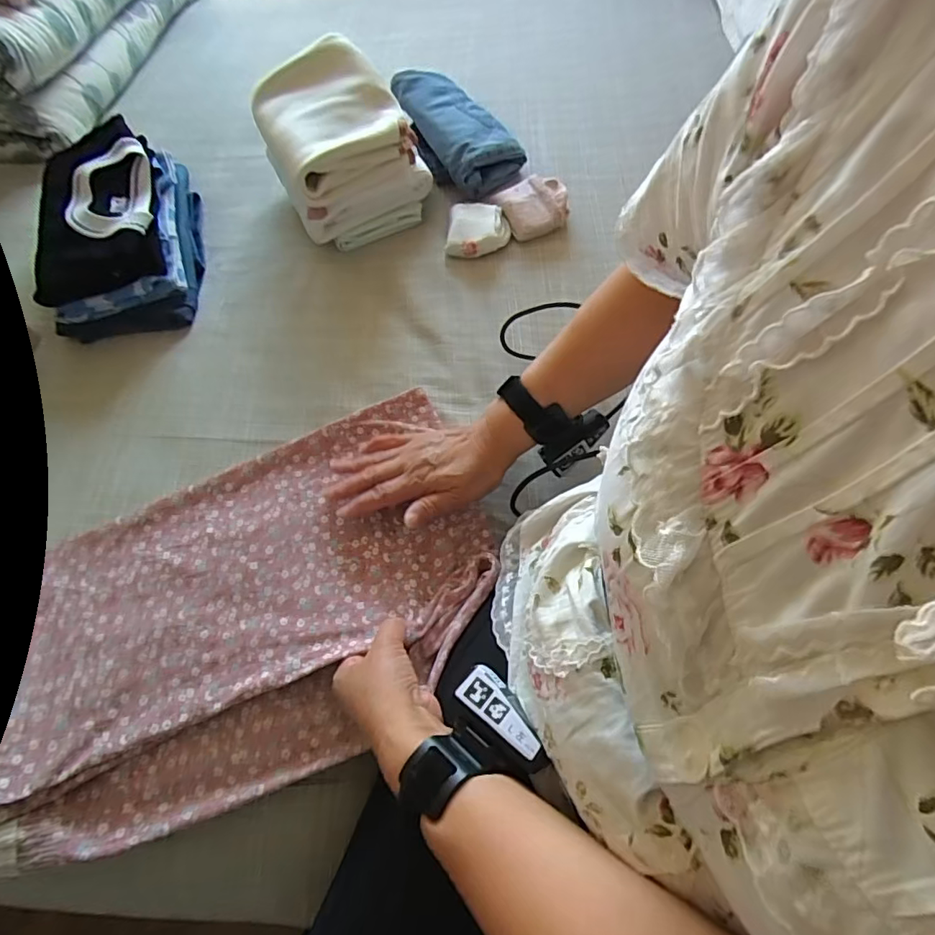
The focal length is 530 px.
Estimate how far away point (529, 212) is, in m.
0.659
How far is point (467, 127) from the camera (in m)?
0.683
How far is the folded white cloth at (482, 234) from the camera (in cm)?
66.4
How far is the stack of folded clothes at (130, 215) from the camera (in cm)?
65.0
